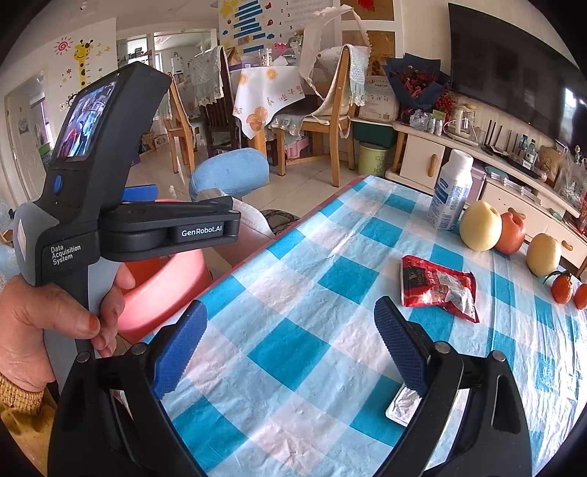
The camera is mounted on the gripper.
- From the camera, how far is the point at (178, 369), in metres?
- About 0.07m.
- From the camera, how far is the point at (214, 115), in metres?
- About 1.28m.
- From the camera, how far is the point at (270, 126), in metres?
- About 1.34m.
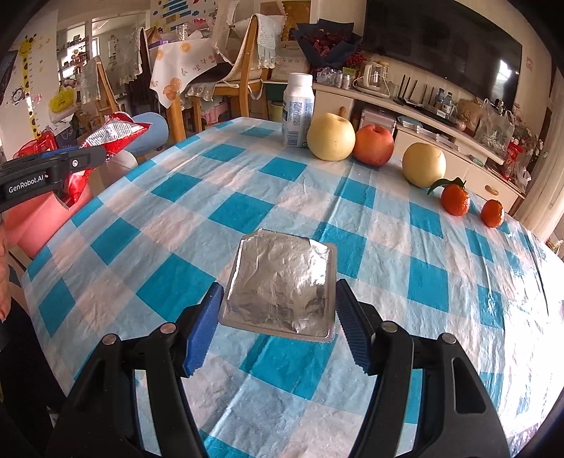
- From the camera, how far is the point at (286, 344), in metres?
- About 0.14m.
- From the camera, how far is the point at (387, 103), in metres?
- About 1.00m.
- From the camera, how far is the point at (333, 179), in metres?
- About 0.30m.
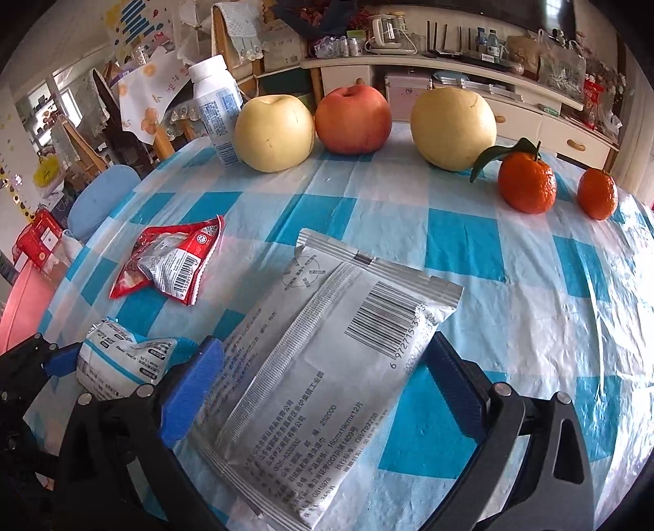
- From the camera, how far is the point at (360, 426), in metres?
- About 0.08m.
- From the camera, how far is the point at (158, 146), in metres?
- About 1.00m.
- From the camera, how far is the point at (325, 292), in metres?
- About 0.12m.
